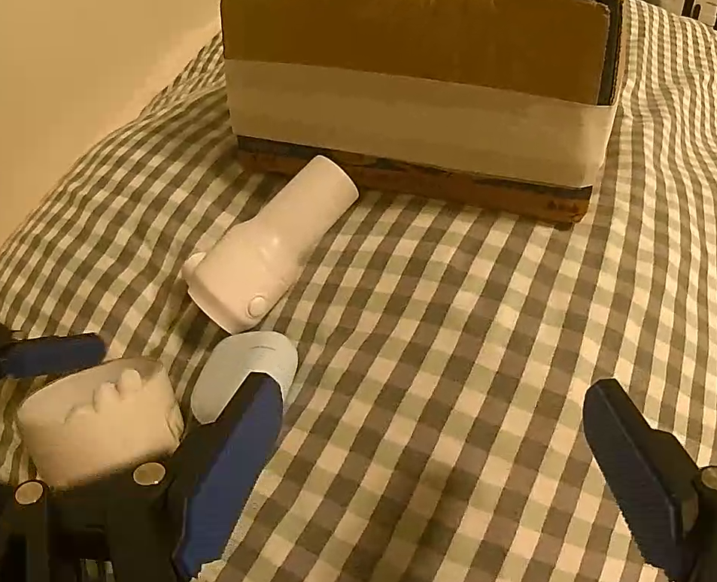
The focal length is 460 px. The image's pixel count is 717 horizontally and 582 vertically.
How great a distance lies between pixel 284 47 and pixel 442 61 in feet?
0.280

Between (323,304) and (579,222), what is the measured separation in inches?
5.29

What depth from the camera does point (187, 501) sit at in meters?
0.070

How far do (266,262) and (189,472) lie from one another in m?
0.150

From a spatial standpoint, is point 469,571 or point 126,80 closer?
point 469,571

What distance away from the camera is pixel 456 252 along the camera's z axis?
0.690 ft

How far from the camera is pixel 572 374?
0.542 feet

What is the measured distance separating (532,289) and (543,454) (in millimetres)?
74

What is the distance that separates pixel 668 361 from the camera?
173mm

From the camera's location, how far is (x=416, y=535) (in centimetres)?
13.8

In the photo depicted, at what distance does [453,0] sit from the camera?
0.164 metres

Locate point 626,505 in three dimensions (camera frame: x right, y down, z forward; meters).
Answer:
(0.052, 0.045, 0.076)

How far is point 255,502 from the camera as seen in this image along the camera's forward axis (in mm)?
157

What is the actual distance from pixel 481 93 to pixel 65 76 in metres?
0.736

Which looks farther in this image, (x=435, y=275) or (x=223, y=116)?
(x=223, y=116)

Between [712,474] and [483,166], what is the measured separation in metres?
0.176

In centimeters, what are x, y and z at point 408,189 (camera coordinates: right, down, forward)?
(2.6, -5.3, 23.9)

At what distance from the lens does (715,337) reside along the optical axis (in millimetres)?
189

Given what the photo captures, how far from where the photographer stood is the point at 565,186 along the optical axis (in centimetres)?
19.9

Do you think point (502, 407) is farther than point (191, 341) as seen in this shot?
No

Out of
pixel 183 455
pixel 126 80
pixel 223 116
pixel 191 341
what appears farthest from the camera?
pixel 126 80

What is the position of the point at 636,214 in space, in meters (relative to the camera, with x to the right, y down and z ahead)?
(0.151, -0.041, 0.220)

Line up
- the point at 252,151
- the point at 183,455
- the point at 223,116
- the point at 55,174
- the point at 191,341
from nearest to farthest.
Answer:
the point at 183,455
the point at 191,341
the point at 252,151
the point at 223,116
the point at 55,174
